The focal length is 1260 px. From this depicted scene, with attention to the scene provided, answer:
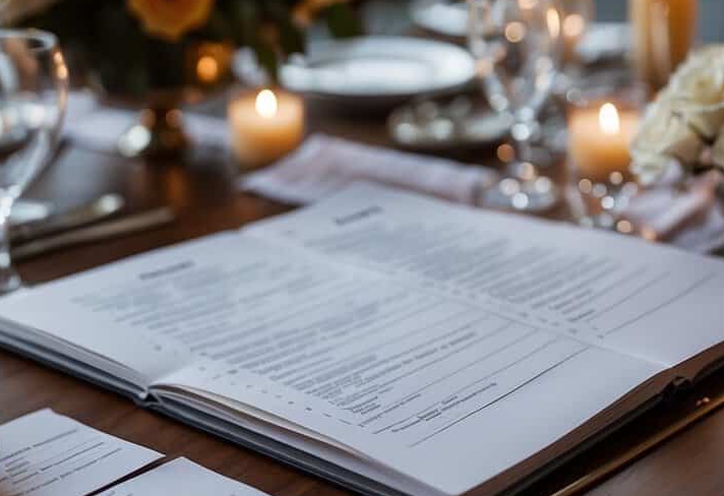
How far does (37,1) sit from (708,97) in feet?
2.27

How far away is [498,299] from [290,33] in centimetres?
57

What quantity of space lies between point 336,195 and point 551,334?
1.25 ft

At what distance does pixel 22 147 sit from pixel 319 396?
385 millimetres

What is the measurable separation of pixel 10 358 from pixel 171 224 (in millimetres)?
313

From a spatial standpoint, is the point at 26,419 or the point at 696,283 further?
the point at 696,283

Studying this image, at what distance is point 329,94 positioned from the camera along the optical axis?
158 centimetres

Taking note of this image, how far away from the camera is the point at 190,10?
4.37ft

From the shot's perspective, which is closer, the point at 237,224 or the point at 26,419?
the point at 26,419

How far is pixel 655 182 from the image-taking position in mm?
1098

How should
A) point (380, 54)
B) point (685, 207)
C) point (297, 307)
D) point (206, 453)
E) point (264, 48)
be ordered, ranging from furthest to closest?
1. point (380, 54)
2. point (264, 48)
3. point (685, 207)
4. point (297, 307)
5. point (206, 453)

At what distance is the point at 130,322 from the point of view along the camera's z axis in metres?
0.94

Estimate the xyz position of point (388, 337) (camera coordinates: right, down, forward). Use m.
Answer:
(0.02, 0.06, 0.91)

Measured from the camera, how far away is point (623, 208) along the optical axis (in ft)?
3.96

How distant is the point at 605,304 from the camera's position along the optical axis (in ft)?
3.14

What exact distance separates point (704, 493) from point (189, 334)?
1.25 feet

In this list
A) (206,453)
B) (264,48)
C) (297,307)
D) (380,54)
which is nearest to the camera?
(206,453)

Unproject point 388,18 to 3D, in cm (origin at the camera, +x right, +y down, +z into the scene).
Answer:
(7, -60, 332)

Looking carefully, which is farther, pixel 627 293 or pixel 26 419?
pixel 627 293

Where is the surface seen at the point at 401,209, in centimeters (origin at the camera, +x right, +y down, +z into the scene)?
(4, -4, 120)

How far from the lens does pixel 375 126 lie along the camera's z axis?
1546mm

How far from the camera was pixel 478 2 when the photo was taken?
124 centimetres

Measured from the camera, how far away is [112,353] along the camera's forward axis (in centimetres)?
88
